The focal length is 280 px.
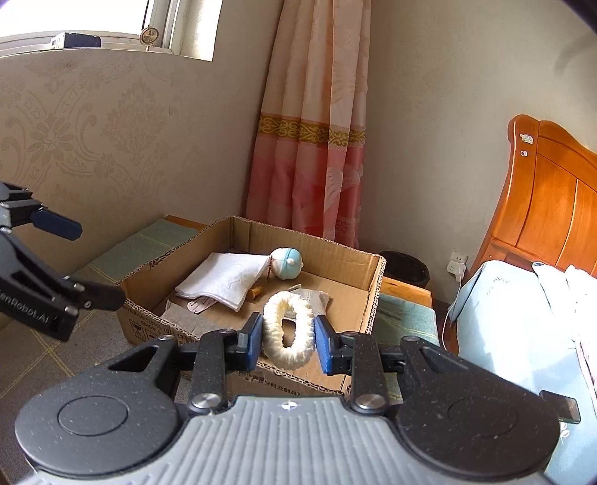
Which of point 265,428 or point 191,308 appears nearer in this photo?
point 265,428

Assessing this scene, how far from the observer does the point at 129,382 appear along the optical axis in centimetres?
6.2

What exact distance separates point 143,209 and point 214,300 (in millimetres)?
305

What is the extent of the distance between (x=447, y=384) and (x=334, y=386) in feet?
0.707

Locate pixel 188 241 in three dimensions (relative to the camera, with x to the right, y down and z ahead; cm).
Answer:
(-13.6, -1.9, 35.5)

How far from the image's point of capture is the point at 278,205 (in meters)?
0.865

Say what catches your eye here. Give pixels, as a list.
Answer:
- cream scrunchie (288,330)

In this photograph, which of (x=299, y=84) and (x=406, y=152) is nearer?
(x=299, y=84)

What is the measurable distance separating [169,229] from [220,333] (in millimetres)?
467

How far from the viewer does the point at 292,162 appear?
81.5 centimetres

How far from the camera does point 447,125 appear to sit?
0.902m

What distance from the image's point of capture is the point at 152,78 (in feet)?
1.285

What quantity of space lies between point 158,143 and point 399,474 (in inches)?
23.18

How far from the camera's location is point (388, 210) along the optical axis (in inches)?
45.19

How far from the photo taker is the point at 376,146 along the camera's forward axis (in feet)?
3.460

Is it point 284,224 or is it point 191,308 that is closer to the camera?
point 191,308

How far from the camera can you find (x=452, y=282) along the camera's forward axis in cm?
116.6

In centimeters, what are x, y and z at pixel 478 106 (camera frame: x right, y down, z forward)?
(76.0, -60.5, 81.0)
